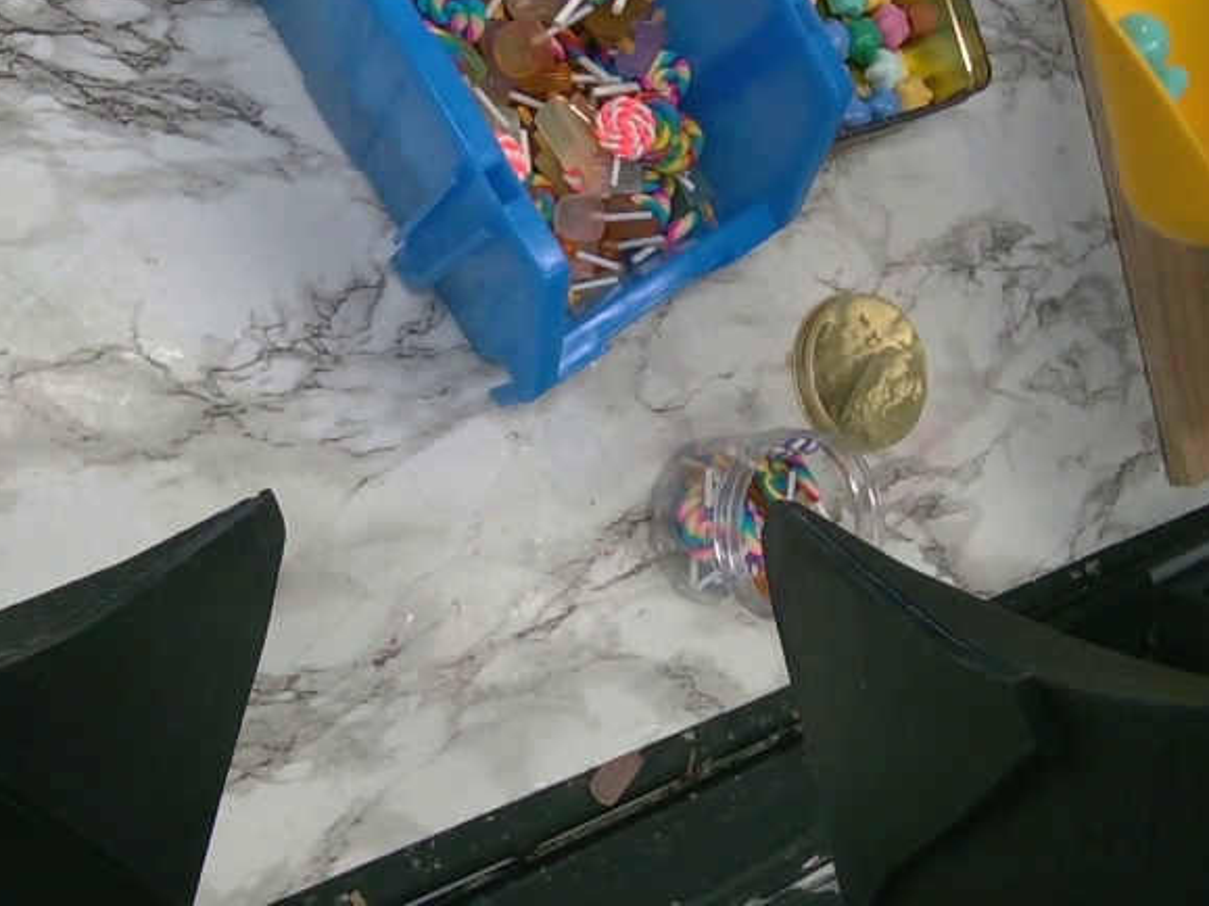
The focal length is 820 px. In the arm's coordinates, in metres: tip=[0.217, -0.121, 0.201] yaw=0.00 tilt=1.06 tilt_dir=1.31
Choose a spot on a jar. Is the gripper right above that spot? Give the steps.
Jar: pixel (721, 483)
Where the gripper would land: (338, 518)
Error right in the picture ≈ 0.147 m
Error up in the picture ≈ 0.015 m
Picture right, in the arm's axes = (cos(yaw), sin(yaw)) = (cos(0.00), sin(0.00)) = (1.000, 0.000)
Picture up, in the arm's axes = (-sin(yaw), cos(yaw)) = (0.000, 1.000)
Move = error right × picture right + error up × picture up = 0.147 × (1.000, 0.000) + 0.015 × (0.000, 1.000) = (0.147, 0.015) m
Goal = tip + move = (0.217, -0.121) + (0.147, 0.015) = (0.364, -0.106) m
Length of the move = √(0.147² + 0.015²) = 0.148 m
Lined up (within 0.02 m)? 0.148 ≥ 0.02, so no
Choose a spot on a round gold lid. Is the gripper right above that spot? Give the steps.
Round gold lid: pixel (859, 362)
Where the gripper would land: (338, 518)
Error right in the picture ≈ 0.260 m
Error up in the picture ≈ 0.081 m
Picture right, in the arm's axes = (cos(yaw), sin(yaw)) = (cos(0.00), sin(0.00)) = (1.000, 0.000)
Picture up, in the arm's axes = (-sin(yaw), cos(yaw)) = (0.000, 1.000)
Move = error right × picture right + error up × picture up = 0.260 × (1.000, 0.000) + 0.081 × (0.000, 1.000) = (0.260, 0.081) m
Goal = tip + move = (0.217, -0.121) + (0.260, 0.081) = (0.477, -0.040) m
Length of the move = √(0.260² + 0.081²) = 0.272 m
Lined up (within 0.02 m)? 0.272 ≥ 0.02, so no
